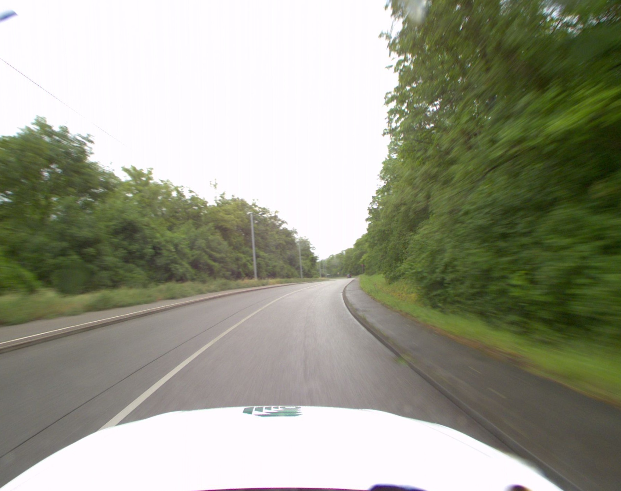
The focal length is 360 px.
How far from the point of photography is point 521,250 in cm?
929

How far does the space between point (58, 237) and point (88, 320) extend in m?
10.4

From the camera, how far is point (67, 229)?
713 inches

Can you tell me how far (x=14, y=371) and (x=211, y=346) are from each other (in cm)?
337

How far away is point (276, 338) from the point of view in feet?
26.7

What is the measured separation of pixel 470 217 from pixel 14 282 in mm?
17912

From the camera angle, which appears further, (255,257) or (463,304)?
(255,257)

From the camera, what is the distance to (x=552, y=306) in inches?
298

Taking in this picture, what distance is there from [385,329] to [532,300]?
10.1 feet

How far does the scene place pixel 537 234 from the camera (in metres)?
9.55

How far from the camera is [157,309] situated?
13.3 meters

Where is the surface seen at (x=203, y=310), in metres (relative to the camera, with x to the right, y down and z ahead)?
(-4.52, 2.64, 14.18)

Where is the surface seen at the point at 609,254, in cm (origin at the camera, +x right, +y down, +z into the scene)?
(536, 19, 727)

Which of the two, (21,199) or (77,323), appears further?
(21,199)

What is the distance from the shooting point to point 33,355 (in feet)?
19.7

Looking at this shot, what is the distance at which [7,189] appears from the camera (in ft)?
59.2

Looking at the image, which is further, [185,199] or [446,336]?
[185,199]

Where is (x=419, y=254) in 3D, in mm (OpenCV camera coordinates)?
(3719, 352, 13177)

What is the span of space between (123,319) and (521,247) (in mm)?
11626

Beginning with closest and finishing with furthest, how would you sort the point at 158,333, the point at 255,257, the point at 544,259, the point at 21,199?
the point at 544,259
the point at 158,333
the point at 21,199
the point at 255,257

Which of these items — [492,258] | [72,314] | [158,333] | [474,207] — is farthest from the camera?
[72,314]

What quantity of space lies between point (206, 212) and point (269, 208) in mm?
33189

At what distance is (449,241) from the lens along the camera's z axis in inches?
447
